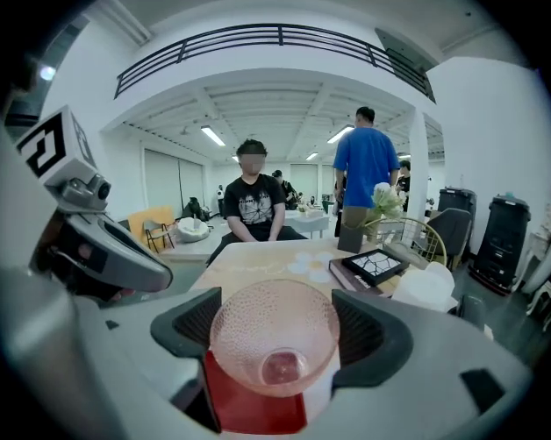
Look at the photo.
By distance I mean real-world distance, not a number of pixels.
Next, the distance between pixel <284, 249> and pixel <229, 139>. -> 4.01 m
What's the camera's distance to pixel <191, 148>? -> 3.72 m
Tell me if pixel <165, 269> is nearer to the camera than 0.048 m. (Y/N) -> N
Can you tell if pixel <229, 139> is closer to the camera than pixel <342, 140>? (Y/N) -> N
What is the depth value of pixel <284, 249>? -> 0.49 m
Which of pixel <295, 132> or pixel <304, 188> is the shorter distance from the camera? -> Pixel <295, 132>
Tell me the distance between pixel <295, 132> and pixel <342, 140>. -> 2.91 m
